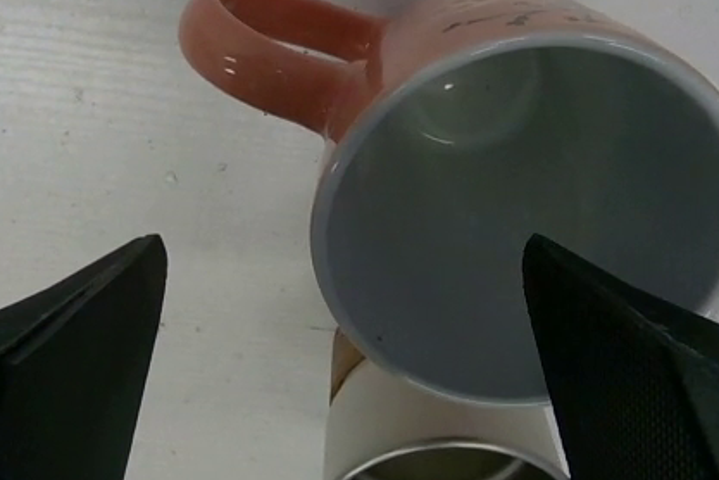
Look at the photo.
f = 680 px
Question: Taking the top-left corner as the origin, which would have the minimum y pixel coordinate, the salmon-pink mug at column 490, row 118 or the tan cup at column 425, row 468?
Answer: The salmon-pink mug.

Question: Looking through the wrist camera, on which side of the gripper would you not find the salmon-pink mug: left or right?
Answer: Left.

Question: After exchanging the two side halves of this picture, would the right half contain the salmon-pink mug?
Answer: No.

